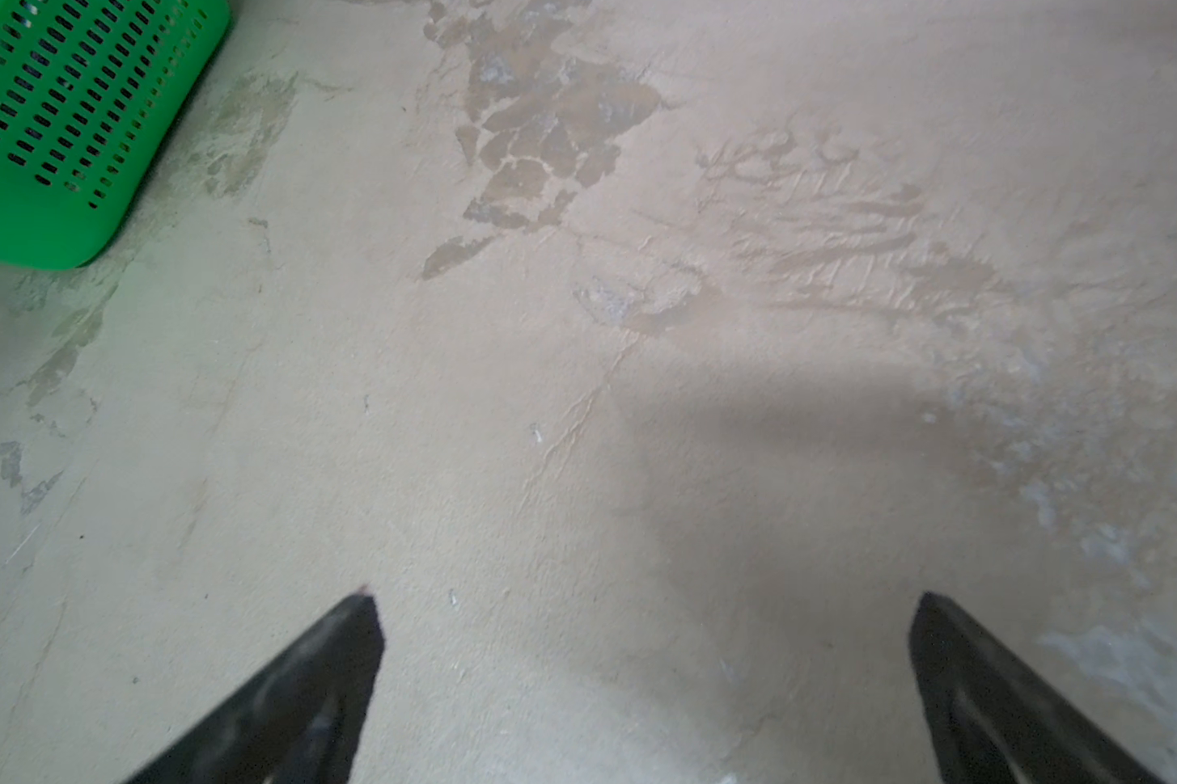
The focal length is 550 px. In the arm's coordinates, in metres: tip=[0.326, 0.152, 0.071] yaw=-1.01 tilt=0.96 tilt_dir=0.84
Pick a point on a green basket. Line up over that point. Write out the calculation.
Green basket: at (27, 120)
Going straight down, the gripper lands at: (718, 623)
Gap right in the image: about -0.324 m
Gap up in the image: about 0.210 m
Image right, in the arm's axes = (cos(yaw), sin(yaw)) = (cos(-1.01), sin(-1.01)) = (0.532, -0.847)
Image up, in the arm's axes = (-sin(yaw), cos(yaw)) = (0.847, 0.532)
Move = gap right * image right + gap up * image up = -0.324 * (0.532, -0.847) + 0.210 * (0.847, 0.532) = (0.006, 0.386) m
New position = tip + move = (0.326, 0.152) + (0.006, 0.386) = (0.332, 0.538) m
Length of the move = sqrt(0.006^2 + 0.386^2) = 0.386 m
Lined up to begin with (within 0.02 m)? 0.386 >= 0.02, so no
